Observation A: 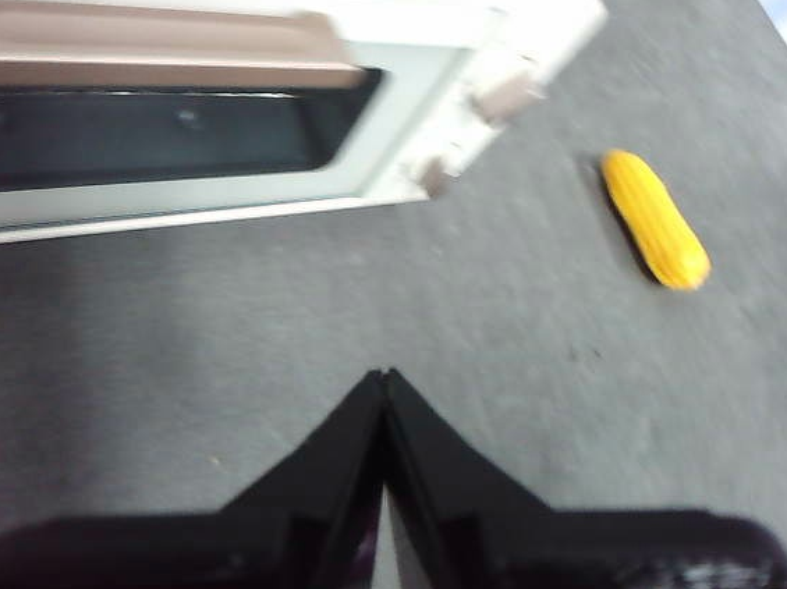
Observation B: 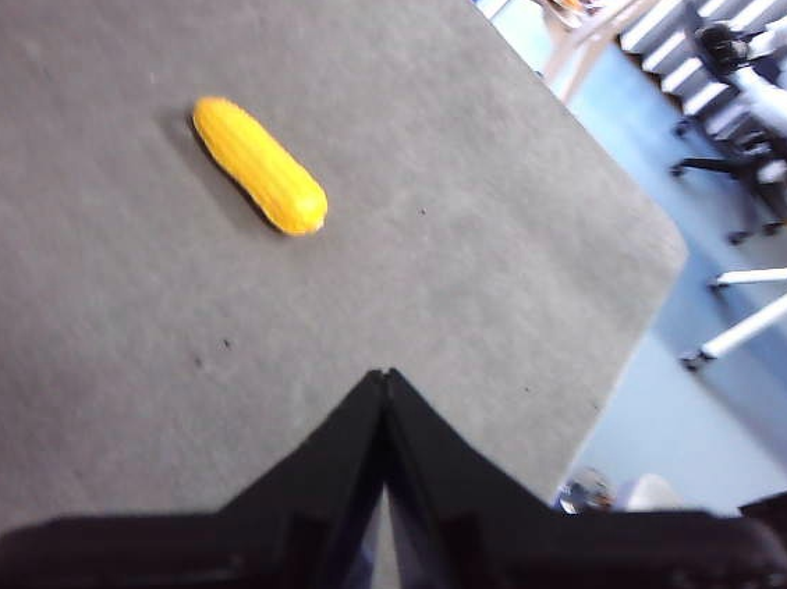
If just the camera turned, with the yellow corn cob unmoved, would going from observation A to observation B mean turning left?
no
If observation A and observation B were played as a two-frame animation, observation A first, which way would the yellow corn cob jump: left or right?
left
